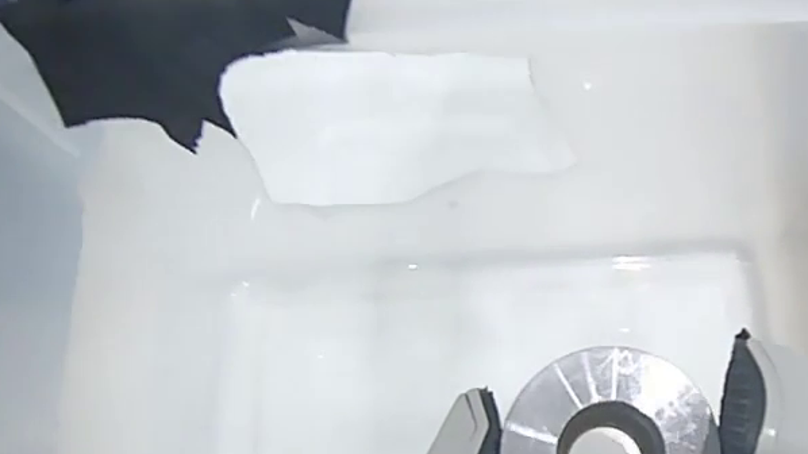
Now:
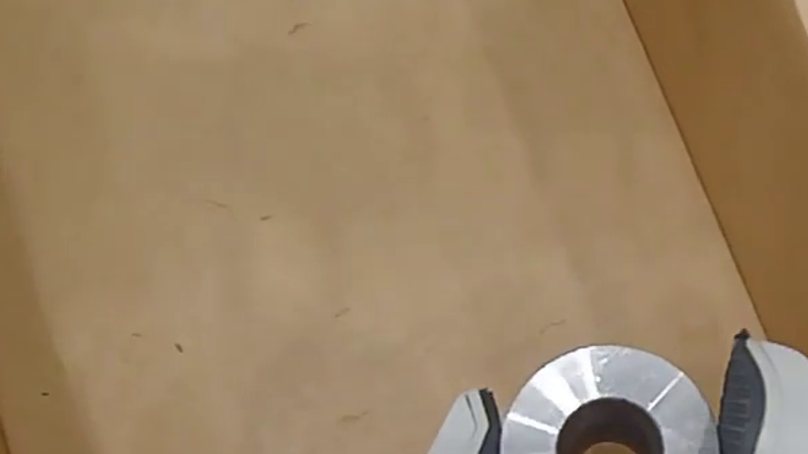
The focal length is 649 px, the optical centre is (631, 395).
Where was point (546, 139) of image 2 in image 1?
out of view
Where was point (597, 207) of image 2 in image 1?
out of view
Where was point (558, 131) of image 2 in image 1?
out of view
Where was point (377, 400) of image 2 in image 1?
out of view
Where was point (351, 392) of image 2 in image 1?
out of view
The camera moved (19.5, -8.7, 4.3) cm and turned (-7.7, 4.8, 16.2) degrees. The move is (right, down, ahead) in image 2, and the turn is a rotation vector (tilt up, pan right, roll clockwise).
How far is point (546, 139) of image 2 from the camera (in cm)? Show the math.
Match in image 1: out of view, so can't triangulate
Depth by eye: about 18.5 cm
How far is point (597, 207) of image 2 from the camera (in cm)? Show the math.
Match in image 1: out of view, so can't triangulate
Depth by eye: about 18.5 cm
